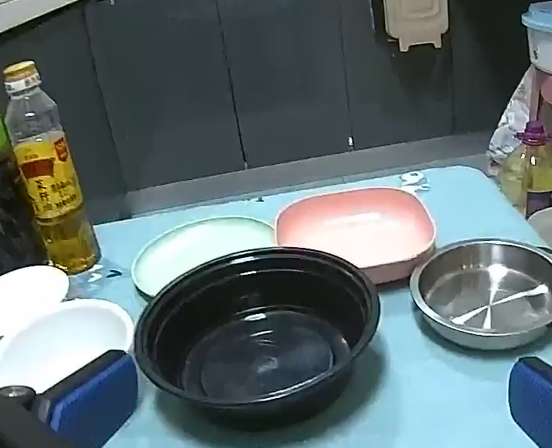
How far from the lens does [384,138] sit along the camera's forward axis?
1682 mm

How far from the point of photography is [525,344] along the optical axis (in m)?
0.358

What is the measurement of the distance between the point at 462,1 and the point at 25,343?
1496 millimetres

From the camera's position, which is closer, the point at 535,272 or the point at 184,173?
the point at 535,272

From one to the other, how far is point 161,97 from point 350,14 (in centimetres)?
57.7

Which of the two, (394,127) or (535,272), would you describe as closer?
(535,272)

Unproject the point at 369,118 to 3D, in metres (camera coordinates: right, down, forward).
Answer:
(0.273, -0.311, 1.650)

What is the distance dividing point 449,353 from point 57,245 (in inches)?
14.67

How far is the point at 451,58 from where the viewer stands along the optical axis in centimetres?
156.9

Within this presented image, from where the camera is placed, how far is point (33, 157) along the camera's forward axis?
0.485m

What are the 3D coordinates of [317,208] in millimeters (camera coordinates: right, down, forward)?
(38, -15, 536)

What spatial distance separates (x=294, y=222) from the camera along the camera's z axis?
521mm

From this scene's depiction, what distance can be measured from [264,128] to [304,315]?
1.272m

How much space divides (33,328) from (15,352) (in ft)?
0.081

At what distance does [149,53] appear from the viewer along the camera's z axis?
1.520 m

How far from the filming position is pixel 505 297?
40.3 centimetres

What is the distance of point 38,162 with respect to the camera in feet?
1.600

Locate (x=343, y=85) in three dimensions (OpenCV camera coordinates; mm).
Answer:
(189, -394, 1597)

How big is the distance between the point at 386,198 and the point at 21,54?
0.828m

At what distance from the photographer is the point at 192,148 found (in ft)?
5.444

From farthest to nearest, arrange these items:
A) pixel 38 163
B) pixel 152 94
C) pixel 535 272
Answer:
1. pixel 152 94
2. pixel 38 163
3. pixel 535 272

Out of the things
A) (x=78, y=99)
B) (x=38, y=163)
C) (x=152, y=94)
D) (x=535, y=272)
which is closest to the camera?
(x=535, y=272)

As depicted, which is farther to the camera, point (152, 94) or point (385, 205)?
point (152, 94)
